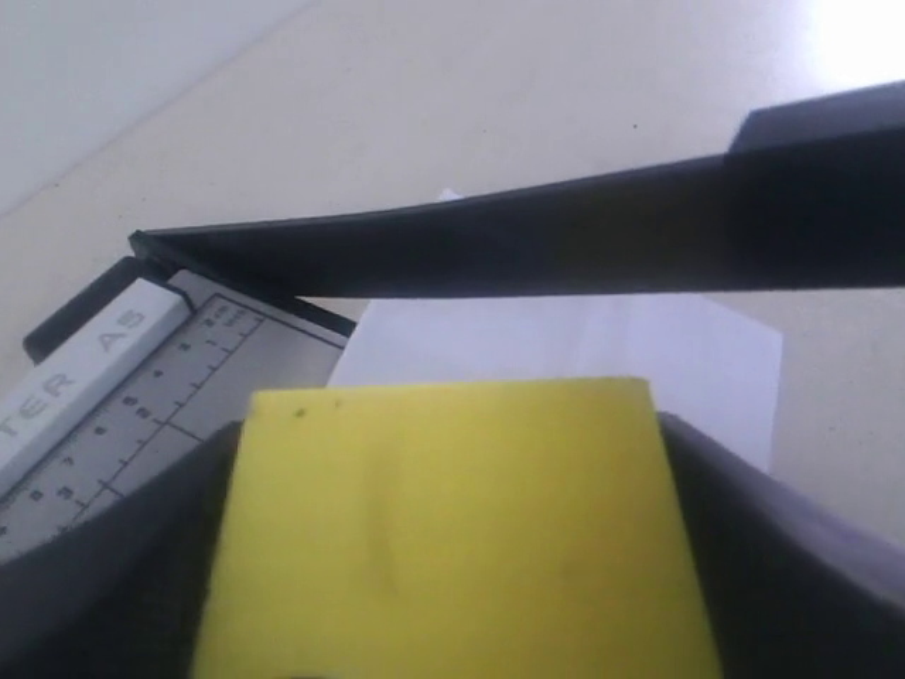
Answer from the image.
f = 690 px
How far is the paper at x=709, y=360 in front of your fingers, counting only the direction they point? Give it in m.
0.121 m.

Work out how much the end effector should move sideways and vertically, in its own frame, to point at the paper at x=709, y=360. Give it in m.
0.089 m to the right, 0.030 m down.

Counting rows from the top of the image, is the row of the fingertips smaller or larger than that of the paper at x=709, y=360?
Larger.

